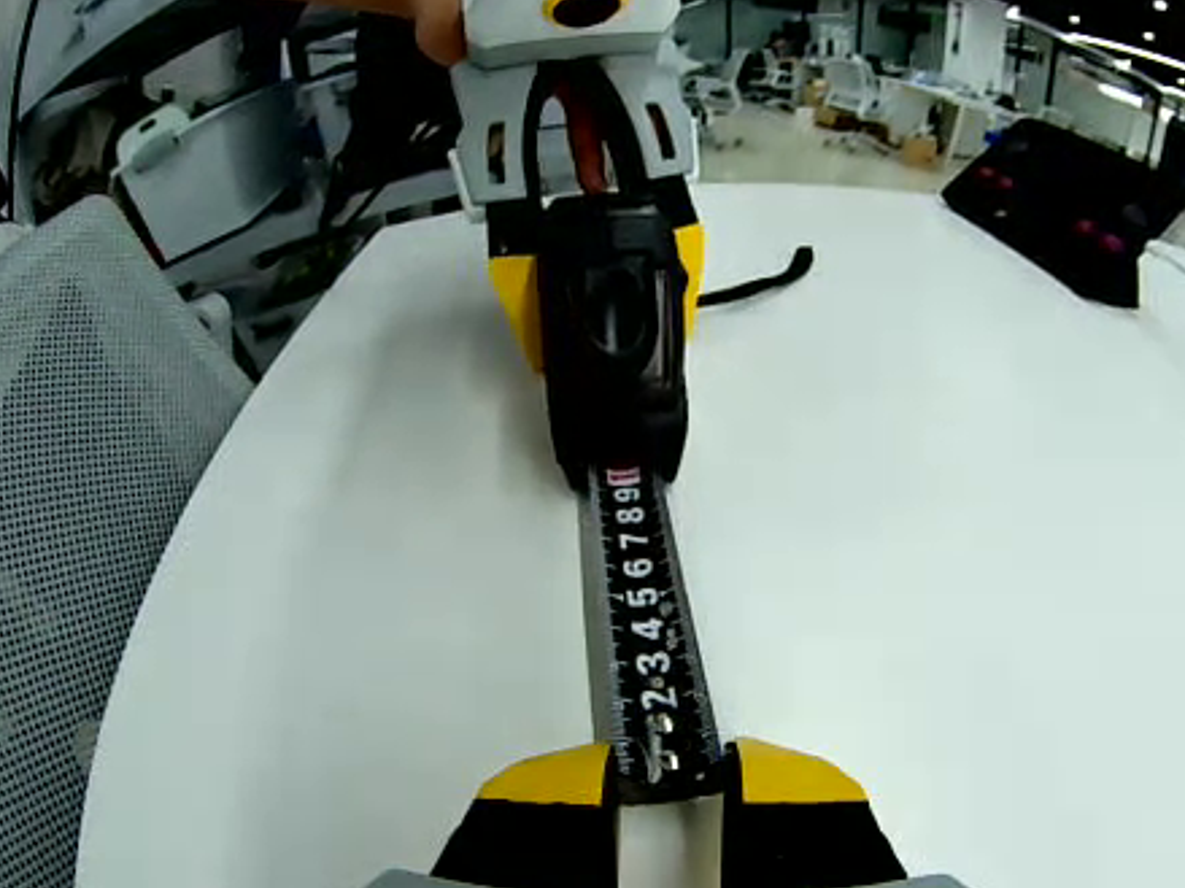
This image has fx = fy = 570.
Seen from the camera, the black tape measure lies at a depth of 11.6 cm.
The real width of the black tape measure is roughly 2.2 cm.
